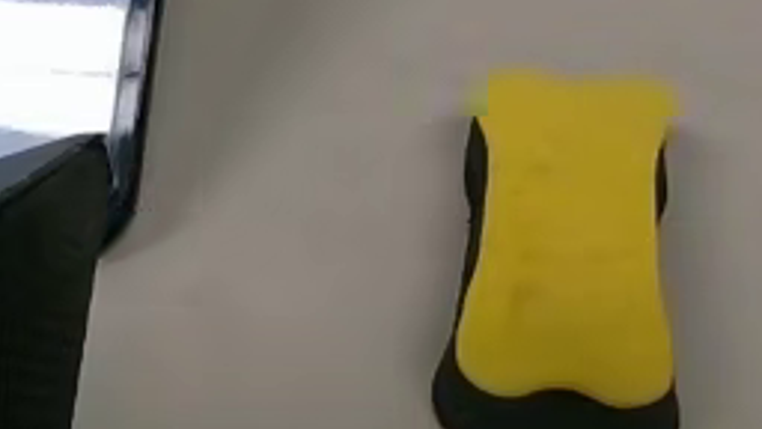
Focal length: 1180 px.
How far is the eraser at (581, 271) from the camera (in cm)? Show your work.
True size: about 3.1 cm
Edge pixels: (465, 262), (658, 277)
Apparent size = sqrt((658 - 465)^2 + (277 - 262)^2) = 194 px
Depth = focal length * true size / apparent size = 1180 * 3.1 / 194 = 18.9 cm
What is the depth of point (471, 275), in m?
0.193
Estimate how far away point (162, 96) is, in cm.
24.5
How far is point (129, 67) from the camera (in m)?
0.215
